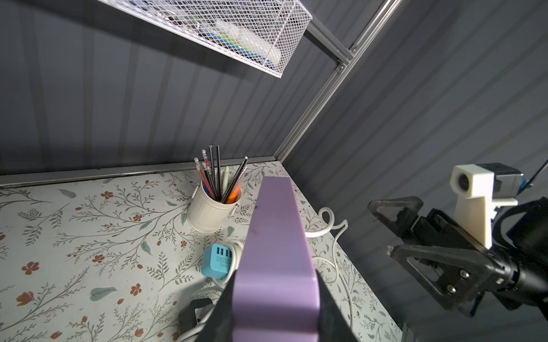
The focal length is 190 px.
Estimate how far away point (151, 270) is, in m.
0.358
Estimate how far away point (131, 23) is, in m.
0.298
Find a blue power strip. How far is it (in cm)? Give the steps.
Pixel: (215, 260)
Opposite edges: (202, 258), (231, 264)
Size in pixels = sqrt((231 - 202)^2 + (264 - 258)^2) = 30 px
Actual size ≈ 5.6 cm
Depth = focal length * actual size / size in pixels = 190 * 5.6 / 30 = 35.5 cm
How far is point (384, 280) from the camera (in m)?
0.665
